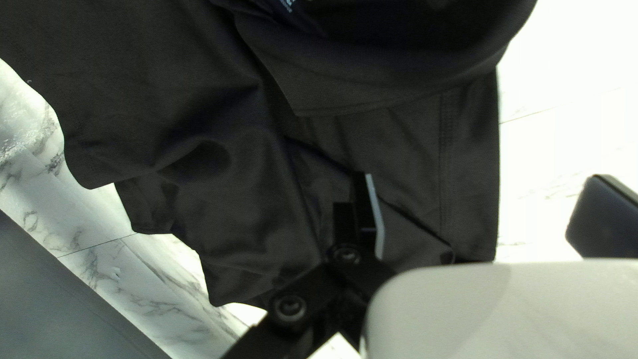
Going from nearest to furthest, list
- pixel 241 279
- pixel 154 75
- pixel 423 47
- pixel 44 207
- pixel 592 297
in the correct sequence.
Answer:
pixel 592 297, pixel 423 47, pixel 154 75, pixel 241 279, pixel 44 207

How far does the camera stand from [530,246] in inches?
9.46

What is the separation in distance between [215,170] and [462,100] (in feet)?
0.534

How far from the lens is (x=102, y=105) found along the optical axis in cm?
26.3

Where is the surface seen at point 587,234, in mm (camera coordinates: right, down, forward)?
(102, 18, 138)

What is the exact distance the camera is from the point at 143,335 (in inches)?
21.94

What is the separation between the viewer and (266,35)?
0.197 metres

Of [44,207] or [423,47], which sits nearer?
[423,47]

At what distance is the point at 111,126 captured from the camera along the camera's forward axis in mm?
266

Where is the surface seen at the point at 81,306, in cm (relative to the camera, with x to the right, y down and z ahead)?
(-34.1, 16.9, 51.2)

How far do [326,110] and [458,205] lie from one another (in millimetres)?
101

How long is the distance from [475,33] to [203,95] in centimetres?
16.3

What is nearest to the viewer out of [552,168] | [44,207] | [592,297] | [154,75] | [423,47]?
[592,297]

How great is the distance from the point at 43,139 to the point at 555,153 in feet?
1.339

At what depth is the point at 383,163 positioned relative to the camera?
22.8 cm

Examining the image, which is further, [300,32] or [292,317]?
[300,32]

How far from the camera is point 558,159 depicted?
19.9cm

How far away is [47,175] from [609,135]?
465 millimetres

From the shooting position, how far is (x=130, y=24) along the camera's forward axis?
228 mm

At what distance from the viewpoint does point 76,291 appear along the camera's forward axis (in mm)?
506

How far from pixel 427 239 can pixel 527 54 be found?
124 mm

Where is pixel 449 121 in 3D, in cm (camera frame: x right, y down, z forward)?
(7.1, -3.7, 19.8)

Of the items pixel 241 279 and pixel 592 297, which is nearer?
pixel 592 297
